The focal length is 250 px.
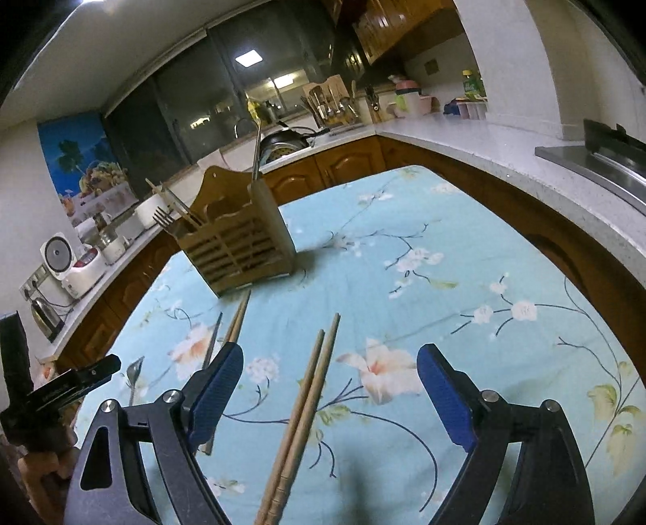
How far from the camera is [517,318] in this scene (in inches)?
6.53

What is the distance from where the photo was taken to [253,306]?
1.053 feet

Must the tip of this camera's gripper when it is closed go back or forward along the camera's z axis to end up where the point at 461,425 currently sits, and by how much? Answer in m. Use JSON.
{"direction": "back", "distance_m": 0.067}

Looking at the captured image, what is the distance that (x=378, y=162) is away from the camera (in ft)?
4.047

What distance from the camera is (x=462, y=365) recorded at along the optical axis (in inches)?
6.28

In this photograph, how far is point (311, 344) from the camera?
235 millimetres

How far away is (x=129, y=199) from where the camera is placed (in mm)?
1730

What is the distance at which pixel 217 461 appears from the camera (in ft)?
0.508

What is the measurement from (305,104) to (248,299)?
1.545 m

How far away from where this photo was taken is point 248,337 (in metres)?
0.275

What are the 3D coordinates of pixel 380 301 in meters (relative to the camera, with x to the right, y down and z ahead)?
(0.053, 0.024, 0.248)

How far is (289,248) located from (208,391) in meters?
0.305

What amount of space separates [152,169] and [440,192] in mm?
2467

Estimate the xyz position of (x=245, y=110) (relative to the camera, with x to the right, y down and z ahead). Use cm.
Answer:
(-65.8, -132.9, 158.0)

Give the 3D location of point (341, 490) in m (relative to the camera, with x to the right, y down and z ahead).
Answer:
(0.009, 0.139, 0.118)

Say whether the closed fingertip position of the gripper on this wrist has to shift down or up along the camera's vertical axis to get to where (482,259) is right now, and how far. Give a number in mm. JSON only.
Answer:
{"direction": "up", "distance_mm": 56}

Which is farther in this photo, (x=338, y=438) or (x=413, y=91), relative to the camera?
(x=413, y=91)

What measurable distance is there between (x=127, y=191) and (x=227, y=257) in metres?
2.391

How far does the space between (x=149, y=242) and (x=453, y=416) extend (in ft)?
5.371

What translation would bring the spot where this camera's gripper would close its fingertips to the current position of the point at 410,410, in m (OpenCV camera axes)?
(0.056, 0.057, 0.021)

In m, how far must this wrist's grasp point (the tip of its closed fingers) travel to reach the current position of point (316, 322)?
0.128

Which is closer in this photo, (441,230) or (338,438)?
(338,438)

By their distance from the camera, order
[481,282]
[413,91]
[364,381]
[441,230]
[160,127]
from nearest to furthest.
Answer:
[364,381], [481,282], [441,230], [413,91], [160,127]

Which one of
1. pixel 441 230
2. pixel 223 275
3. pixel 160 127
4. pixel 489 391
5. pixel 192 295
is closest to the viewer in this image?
pixel 489 391

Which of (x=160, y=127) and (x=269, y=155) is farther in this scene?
(x=160, y=127)

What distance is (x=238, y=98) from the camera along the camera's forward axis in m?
1.519

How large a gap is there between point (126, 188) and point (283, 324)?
2.549 metres
